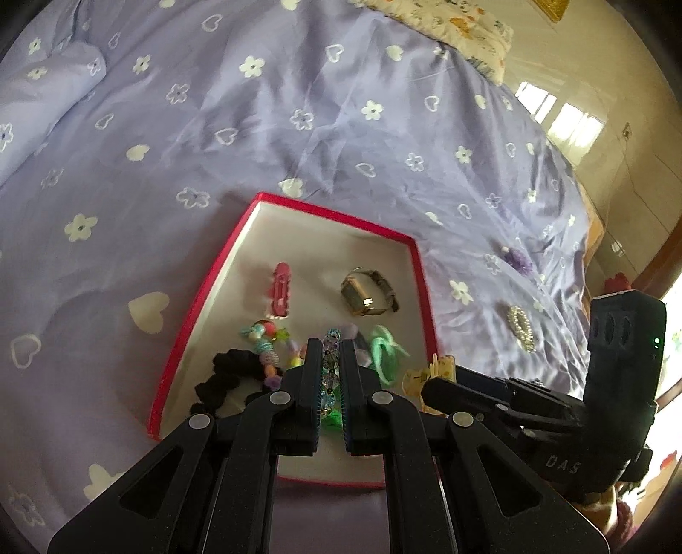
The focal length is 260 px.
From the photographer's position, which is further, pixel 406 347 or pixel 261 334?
pixel 406 347

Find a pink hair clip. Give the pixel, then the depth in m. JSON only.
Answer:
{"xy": [280, 290], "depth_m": 0.242}

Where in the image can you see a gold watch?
(367, 292)

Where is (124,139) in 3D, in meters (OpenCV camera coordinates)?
(-0.318, -0.220, 0.271)

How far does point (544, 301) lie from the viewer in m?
0.453

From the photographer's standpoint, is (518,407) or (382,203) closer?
(518,407)

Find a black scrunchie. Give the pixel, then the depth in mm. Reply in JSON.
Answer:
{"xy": [226, 377], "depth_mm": 166}

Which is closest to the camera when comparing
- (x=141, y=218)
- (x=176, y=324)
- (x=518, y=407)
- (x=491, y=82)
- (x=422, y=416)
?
(x=422, y=416)

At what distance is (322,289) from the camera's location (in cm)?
26.9

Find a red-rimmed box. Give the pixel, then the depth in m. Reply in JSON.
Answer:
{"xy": [419, 273], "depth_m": 0.298}

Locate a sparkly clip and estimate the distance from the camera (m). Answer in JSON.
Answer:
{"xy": [521, 327], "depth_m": 0.353}

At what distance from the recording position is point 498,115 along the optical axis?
45.3cm

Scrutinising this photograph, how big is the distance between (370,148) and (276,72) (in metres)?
0.231

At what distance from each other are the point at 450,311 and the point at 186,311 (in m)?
0.298

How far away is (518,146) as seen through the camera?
19.31 inches

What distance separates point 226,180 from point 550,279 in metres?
0.880

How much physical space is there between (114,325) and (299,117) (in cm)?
42.6

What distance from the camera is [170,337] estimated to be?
6.92 inches

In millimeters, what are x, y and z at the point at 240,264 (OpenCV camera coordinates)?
(-90, -17, 257)

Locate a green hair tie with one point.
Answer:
[385, 354]

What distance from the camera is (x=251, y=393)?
0.550 feet

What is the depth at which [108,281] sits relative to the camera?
17.5 centimetres

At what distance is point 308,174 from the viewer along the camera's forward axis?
384 millimetres
